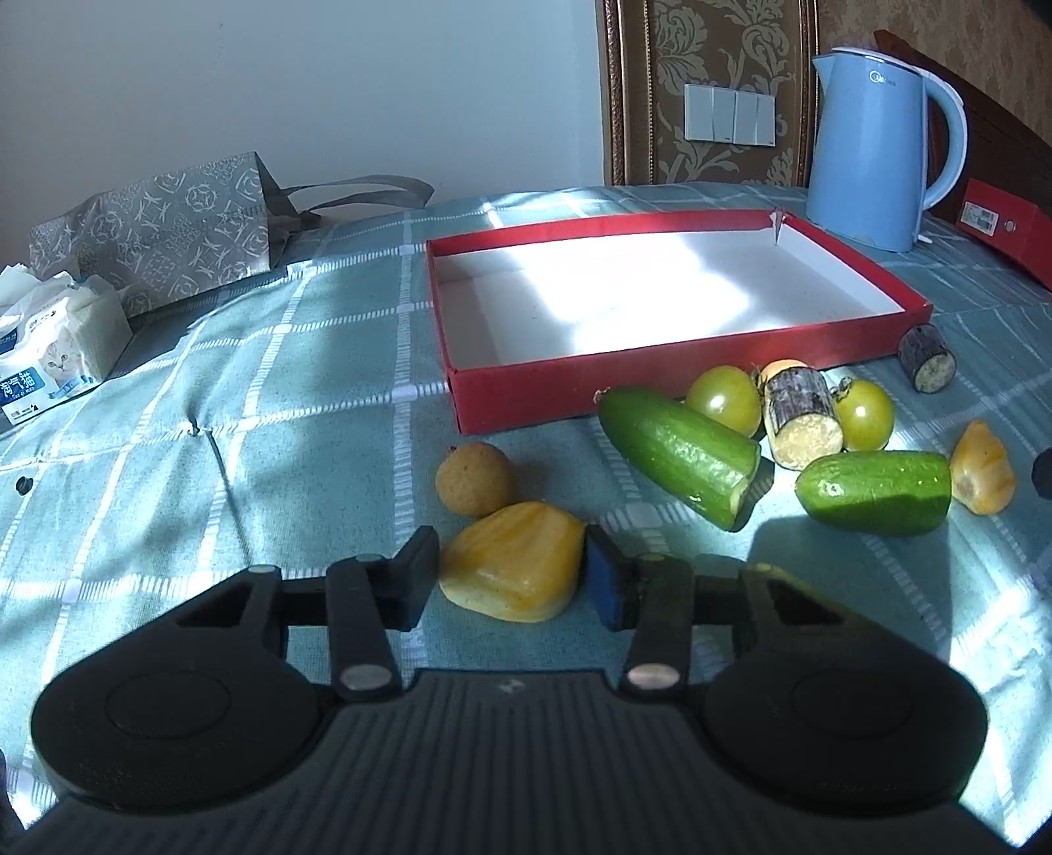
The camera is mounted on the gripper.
Width of the cucumber located at x=707, y=464 please. Reply in plain English. -> To grasp the cucumber located at x=707, y=464, the gripper must open about 3.1cm.
How far back from the lens is the grey patterned bag? Reply in plain English. -> Along the camera's viewing axis, the grey patterned bag is 36.3cm out.
In this picture, how far from the camera is the cucumber located at x=707, y=464? Reply in plain English. -> Along the camera's viewing axis, the cucumber located at x=707, y=464 is 16.2cm out.
